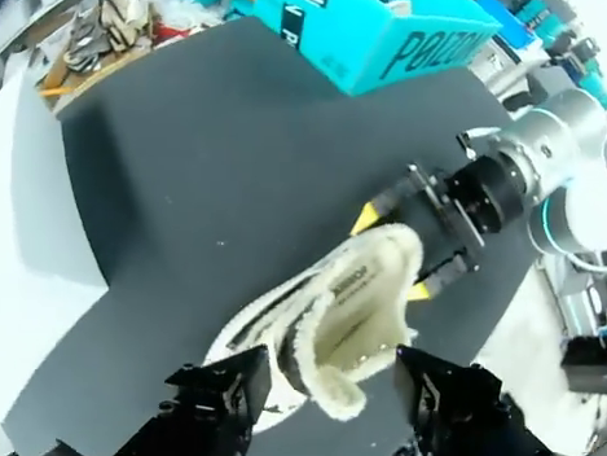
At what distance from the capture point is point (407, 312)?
11.78 inches

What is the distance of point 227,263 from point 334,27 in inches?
12.42

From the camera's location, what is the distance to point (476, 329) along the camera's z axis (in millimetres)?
318

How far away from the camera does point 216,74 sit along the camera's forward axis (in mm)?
340

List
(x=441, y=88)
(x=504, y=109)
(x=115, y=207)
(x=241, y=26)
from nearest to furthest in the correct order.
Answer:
(x=115, y=207) → (x=241, y=26) → (x=441, y=88) → (x=504, y=109)

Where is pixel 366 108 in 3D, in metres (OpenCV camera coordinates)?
(0.092, -0.184, 0.381)

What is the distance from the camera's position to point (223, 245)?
0.276 meters

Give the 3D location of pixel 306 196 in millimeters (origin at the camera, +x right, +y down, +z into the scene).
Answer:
(3, -36, 314)

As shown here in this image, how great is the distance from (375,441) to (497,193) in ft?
1.003

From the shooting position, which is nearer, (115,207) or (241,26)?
(115,207)

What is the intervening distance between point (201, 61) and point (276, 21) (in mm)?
135

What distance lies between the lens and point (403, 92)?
0.416 metres

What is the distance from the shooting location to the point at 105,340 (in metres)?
0.216

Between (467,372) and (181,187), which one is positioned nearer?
(467,372)

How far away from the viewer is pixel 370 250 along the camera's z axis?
0.268m

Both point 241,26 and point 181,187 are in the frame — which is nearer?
point 181,187

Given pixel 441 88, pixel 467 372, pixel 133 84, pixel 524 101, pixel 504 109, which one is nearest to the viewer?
pixel 467 372

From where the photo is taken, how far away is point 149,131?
29.3cm

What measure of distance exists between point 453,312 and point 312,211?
231mm

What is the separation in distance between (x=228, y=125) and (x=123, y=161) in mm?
140

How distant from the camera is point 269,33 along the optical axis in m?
0.391

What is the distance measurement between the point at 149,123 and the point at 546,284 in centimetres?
218.1

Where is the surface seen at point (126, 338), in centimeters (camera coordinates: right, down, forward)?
(-18.8, 10.8, 22.3)
